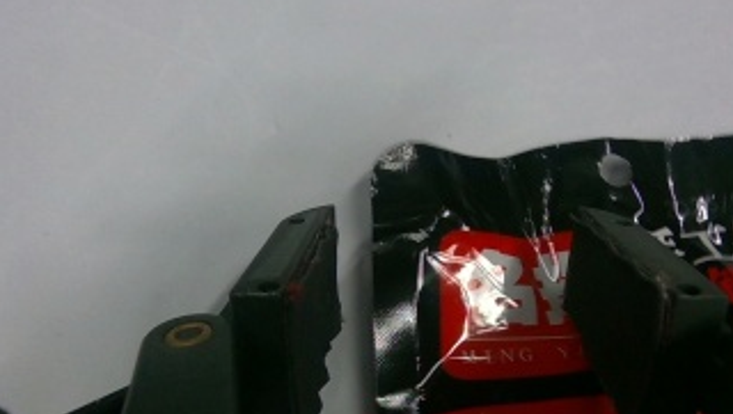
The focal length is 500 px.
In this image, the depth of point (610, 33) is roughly 5.5 in.
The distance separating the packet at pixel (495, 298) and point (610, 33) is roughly 3.7 in.
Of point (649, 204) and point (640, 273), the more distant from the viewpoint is point (649, 204).
